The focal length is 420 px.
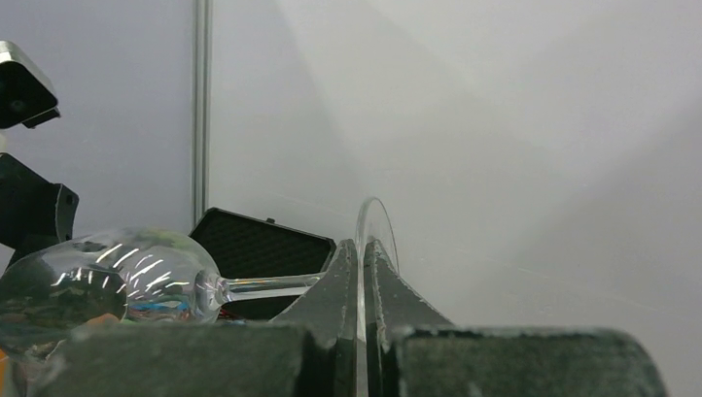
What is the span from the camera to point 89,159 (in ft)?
2.820

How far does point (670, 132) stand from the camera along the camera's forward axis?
0.543 metres

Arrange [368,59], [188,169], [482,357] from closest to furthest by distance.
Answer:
[482,357] < [368,59] < [188,169]

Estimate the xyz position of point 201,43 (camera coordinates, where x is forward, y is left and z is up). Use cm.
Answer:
(97.7, 34.2, 35.8)

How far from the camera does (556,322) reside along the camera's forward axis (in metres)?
0.662

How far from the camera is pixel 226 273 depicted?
34.00 inches

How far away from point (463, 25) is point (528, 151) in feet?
0.755

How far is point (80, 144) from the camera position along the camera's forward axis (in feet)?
2.745

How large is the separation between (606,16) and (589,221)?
292 mm

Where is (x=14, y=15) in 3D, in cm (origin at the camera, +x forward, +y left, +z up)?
(70.9, 55.2, 30.2)

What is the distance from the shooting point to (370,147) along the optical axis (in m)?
0.804

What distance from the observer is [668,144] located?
1.792 feet

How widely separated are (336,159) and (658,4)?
56.5 centimetres

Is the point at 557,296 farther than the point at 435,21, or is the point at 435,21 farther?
the point at 435,21

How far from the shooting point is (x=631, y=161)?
574 millimetres

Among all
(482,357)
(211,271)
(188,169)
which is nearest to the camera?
(482,357)

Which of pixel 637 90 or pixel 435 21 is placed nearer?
pixel 637 90

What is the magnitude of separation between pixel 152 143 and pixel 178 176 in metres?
0.107

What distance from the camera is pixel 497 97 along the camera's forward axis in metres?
0.662

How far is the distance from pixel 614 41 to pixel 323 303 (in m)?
0.647

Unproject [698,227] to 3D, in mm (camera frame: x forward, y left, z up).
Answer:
(542, -468, -39)

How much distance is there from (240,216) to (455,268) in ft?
1.567

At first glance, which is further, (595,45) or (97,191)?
(97,191)
